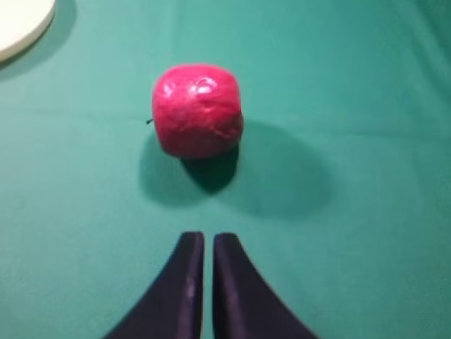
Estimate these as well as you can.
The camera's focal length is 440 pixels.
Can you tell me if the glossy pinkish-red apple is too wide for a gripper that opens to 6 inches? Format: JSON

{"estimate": false}

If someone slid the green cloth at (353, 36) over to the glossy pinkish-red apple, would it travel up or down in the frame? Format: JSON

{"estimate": "down"}

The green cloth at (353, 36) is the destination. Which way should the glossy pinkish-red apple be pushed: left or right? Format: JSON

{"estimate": "right"}

